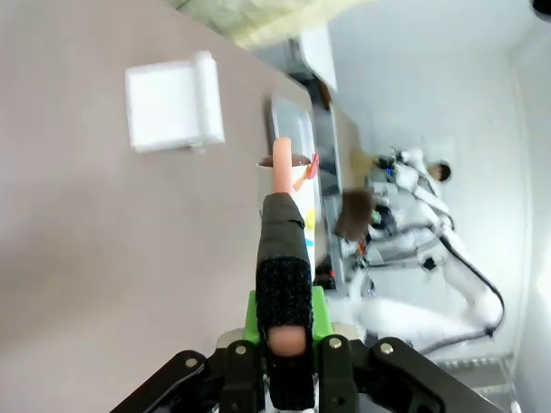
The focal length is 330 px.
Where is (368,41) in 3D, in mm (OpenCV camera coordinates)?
(1163, -2123, 3708)

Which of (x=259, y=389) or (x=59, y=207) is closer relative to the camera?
(x=259, y=389)

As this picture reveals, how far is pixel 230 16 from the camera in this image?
2.338ft

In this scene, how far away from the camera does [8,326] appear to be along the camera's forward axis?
0.204 metres

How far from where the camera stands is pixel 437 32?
3.230m

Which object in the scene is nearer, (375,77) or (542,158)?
(542,158)

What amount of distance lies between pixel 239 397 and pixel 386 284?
4.223m

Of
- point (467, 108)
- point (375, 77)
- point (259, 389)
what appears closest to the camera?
point (259, 389)

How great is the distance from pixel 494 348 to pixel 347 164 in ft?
11.689

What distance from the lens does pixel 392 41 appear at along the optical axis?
3613 mm

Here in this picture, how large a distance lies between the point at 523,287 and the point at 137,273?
465.5 centimetres

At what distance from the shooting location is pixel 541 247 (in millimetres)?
2982

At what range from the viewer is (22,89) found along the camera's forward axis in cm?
23.2

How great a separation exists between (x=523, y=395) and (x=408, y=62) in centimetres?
465.5

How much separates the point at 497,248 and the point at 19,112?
4.528m

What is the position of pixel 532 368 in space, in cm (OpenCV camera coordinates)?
(319.6, 195.7, 279.6)

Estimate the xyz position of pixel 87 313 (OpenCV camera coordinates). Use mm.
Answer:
(-199, 110, 292)

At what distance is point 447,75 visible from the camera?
359.6 centimetres

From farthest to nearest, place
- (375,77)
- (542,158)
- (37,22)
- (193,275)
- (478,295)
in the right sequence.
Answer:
(375,77) > (542,158) > (478,295) > (193,275) > (37,22)

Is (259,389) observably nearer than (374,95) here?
Yes

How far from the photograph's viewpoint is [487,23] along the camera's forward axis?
2.779 metres

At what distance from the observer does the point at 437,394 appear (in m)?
0.076

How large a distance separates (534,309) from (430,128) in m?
2.683
